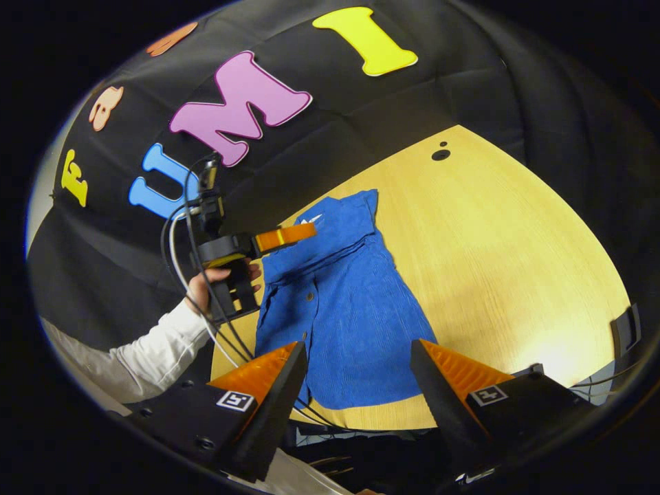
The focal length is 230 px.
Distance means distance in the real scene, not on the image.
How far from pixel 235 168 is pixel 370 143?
0.42 m

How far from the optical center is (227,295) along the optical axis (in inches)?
10.98

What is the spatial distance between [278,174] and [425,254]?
0.53 meters

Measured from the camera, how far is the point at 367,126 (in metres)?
0.53

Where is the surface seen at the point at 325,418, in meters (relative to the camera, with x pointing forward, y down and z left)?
(0.272, 0.334, 0.014)

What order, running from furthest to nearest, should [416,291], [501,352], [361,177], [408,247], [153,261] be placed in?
[153,261]
[361,177]
[408,247]
[416,291]
[501,352]

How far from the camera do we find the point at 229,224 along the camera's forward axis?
2.739 ft

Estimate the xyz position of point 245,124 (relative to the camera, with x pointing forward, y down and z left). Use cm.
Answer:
(48.0, -37.9, 23.4)

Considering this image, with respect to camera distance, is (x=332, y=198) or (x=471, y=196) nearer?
(x=471, y=196)

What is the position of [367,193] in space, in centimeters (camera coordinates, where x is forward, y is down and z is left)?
(58.0, -16.8, -10.1)

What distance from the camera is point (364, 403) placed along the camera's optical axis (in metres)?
0.25

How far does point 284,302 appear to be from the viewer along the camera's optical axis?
52.8cm

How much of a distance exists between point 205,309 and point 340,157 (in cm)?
58.3

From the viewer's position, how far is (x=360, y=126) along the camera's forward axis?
52.7 cm

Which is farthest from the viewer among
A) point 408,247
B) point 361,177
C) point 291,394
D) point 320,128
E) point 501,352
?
point 361,177

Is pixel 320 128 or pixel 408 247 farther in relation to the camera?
pixel 320 128

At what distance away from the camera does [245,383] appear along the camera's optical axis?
0.277 feet

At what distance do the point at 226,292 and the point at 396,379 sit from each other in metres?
0.28

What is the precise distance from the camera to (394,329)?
31.6 cm

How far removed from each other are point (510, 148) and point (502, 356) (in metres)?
0.81

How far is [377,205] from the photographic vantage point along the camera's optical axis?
1.755 feet

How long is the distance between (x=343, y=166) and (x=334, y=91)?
0.28 meters

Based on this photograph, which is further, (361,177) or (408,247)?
(361,177)
